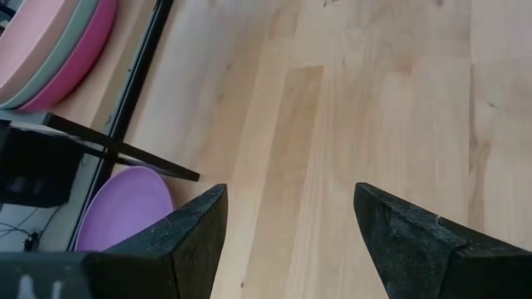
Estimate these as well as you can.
(1) Determine the lateral and vertical displacement of the end effector required to align it with the purple plate at <131, 202> in the gripper's own frame.
Solution: Left: 21.3 centimeters, then down: 14.9 centimeters
(2) Looking at the gripper, is the mint green plate at <80, 19> off to its left or its right?
Solution: Left
(3) Along the approach vector, what's the offset from the TCP to the mint green plate at <80, 19>?
Solution: 15.9 centimeters
(4) What's the distance to the purple plate at <131, 202> from the camera position?
Solution: 39.7 centimeters
